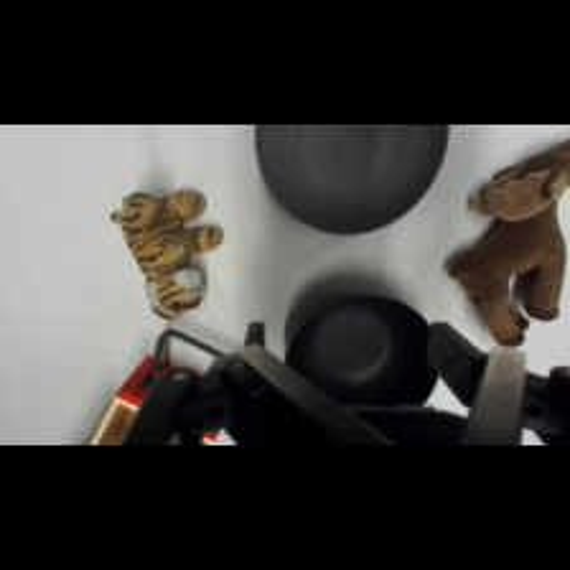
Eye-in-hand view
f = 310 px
The black bowl at (x=360, y=349) is at a depth of 40 cm.
The deer at (x=522, y=243) has a depth from the camera of 32 cm.
Measured from the camera, the farther of the spot at pixel (x=436, y=301) and the spot at pixel (x=545, y=260) is the spot at pixel (x=436, y=301).
